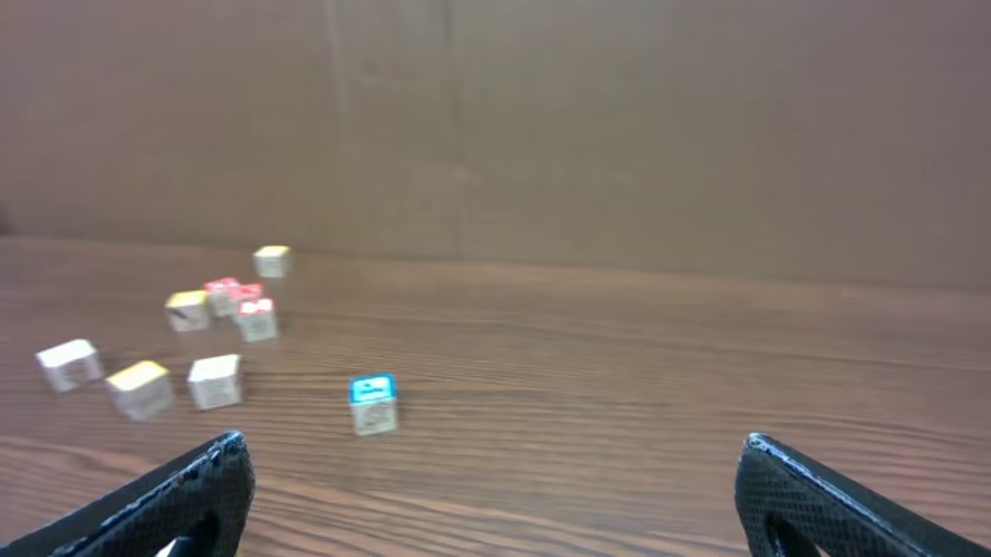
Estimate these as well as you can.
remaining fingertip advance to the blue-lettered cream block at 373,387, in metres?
0.231 metres
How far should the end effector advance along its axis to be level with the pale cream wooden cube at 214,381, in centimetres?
24.6 centimetres
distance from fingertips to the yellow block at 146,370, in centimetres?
40.9 centimetres
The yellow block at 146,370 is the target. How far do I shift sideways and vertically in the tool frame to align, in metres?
0.276 metres left, 0.162 metres down
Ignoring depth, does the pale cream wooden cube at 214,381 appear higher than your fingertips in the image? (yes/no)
Yes
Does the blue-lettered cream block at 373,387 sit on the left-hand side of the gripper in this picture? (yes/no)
Yes
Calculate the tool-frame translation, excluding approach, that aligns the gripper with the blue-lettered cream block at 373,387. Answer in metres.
0.088 metres left, 0.158 metres down
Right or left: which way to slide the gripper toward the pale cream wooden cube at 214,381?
Left
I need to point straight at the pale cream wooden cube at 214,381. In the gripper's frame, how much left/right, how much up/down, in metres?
0.217 metres left, 0.164 metres down
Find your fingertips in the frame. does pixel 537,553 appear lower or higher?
Lower
